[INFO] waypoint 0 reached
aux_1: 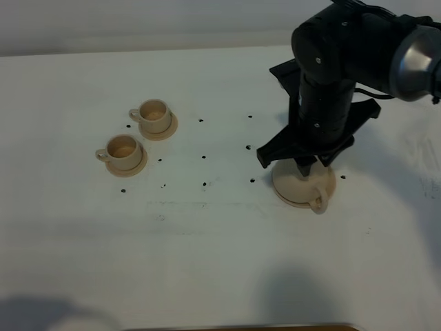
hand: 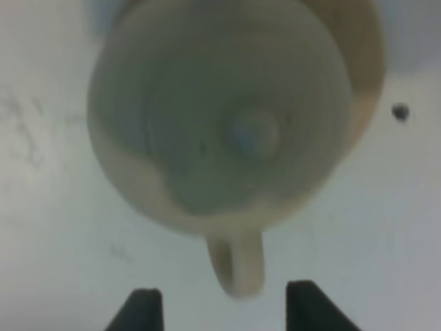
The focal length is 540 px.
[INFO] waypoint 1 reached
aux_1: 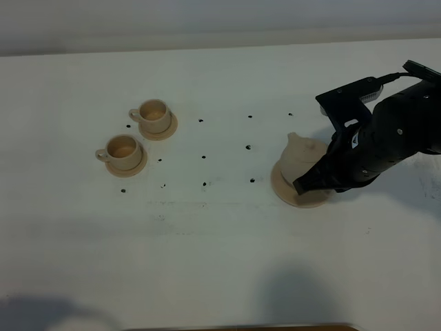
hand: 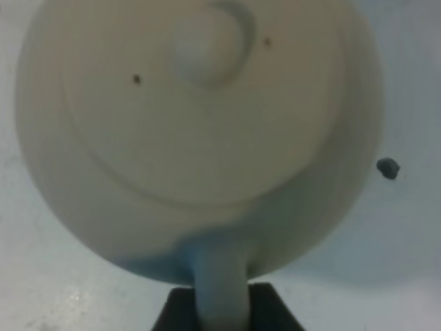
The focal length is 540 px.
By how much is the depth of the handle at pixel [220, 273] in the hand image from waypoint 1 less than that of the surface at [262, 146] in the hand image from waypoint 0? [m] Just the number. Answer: 0.056
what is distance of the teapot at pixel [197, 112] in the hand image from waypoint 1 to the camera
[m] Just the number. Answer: 0.178
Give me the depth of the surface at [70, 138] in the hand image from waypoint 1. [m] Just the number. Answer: 0.173
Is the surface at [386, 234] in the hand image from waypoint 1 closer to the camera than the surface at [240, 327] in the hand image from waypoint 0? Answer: yes
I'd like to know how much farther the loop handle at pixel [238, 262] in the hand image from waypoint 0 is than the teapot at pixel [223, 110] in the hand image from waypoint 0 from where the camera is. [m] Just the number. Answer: 0.024
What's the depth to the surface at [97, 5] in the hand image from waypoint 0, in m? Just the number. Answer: 0.208
